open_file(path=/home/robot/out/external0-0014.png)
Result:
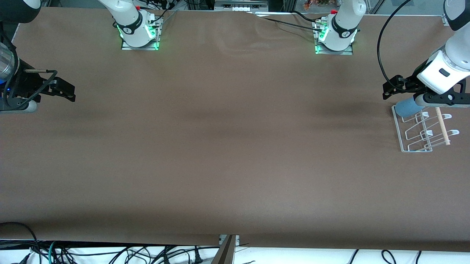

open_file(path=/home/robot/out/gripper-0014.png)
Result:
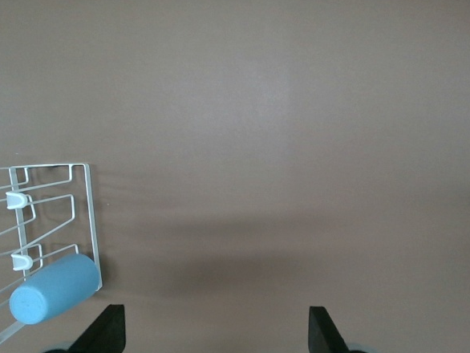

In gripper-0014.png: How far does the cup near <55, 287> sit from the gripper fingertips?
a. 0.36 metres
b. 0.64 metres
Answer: a. 0.36 metres
